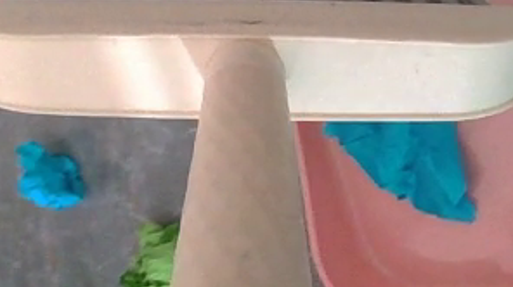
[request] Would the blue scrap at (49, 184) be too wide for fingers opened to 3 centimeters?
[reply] Yep.
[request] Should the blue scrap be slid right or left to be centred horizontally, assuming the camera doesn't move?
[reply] Right.
